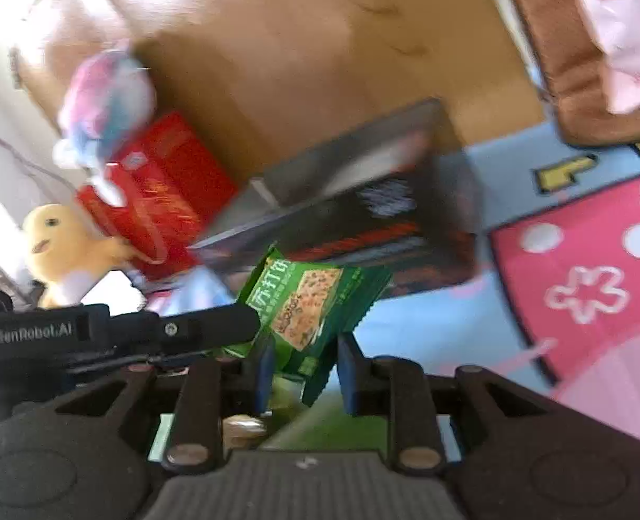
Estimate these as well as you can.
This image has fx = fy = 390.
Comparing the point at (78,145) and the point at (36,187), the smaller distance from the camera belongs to the point at (78,145).
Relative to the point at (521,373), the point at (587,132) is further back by 95 mm.
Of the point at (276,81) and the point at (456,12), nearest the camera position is the point at (456,12).
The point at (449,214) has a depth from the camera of 220 mm.
